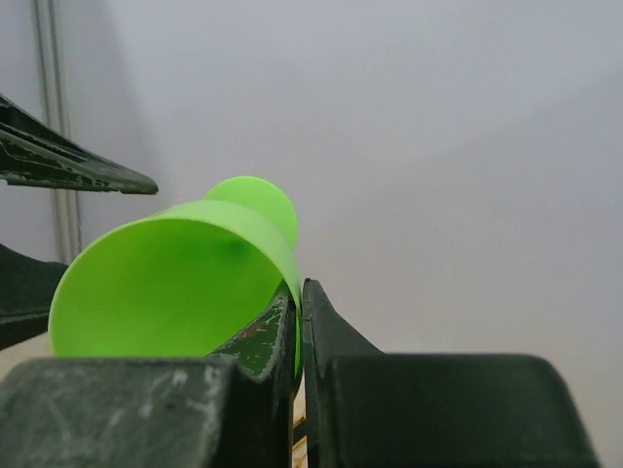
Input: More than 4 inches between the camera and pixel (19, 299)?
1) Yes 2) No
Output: 1)
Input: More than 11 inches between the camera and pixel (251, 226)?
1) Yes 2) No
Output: 2)
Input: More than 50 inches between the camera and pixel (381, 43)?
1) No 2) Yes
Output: 1)
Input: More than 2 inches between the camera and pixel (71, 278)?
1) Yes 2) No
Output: 1)
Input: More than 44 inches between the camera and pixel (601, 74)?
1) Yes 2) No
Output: 2)
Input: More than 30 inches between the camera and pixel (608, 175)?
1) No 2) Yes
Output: 1)
